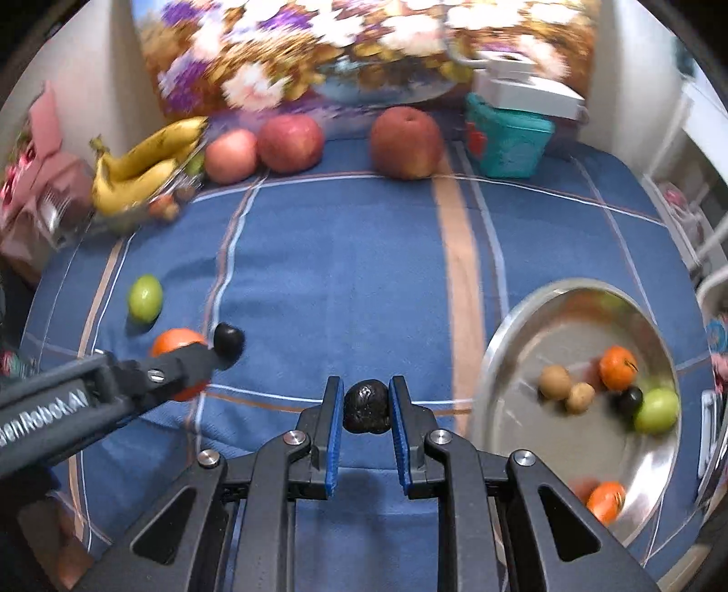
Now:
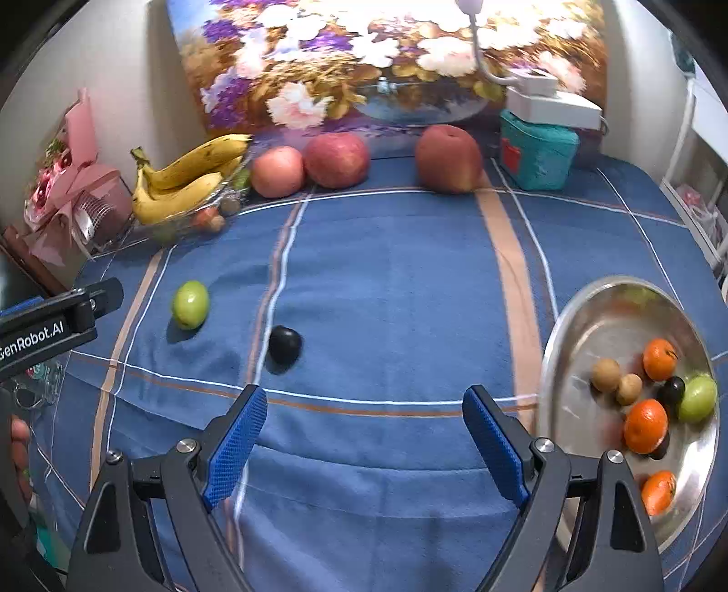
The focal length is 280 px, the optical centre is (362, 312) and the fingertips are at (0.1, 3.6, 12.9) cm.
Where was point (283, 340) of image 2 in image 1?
[226, 338]
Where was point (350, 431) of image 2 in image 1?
[290, 427]
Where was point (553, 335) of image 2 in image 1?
[497, 339]
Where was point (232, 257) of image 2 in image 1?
[184, 247]
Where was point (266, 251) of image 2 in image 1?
[215, 242]
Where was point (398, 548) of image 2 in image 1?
[340, 541]
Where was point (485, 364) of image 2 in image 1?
[424, 366]
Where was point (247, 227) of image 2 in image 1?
[199, 216]
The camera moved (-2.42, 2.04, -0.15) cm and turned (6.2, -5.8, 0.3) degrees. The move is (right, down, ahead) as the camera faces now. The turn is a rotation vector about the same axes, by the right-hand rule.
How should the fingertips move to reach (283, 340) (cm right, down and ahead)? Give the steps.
Same point in image 1: (226, 338)
Lens distortion: small
Without the rotation = (226, 338) rotated by (-6.2, 5.8, -0.3) degrees = (258, 368)
Shift in y = 368 - 340 = 28 px
Pixels from centre = 368 - 312 = 56 px
Depth = (focal length * move down - pixels from centre * move ahead) / shift = (280 * 2.04 - 56 * (-0.15)) / 28 = (571.2 - (-8.4)) / 28 = 579.6 / 28 = 20.7 cm
Right of the camera ~ -6.1 cm
Down from the camera ~ 2.2 cm
Offset = (right, down, depth) - fingertips = (-6.1, 2.2, 20.7) - (0.1, 3.6, 12.9) = (-6.2, -1.4, 7.8) cm
Would the fingertips close on that exact spot? no
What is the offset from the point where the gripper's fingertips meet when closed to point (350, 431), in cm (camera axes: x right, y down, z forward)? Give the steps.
Same point in image 1: (290, 427)
Lens distortion: too large to triangulate
Depth by eye ~ 17.4 cm
Right of the camera ~ -0.8 cm
Down from the camera ~ 7.9 cm
Offset = (right, down, depth) - fingertips = (-0.8, 7.9, 17.4) - (0.1, 3.6, 12.9) = (-0.9, 4.3, 4.5) cm
Would the fingertips close on that exact spot? no
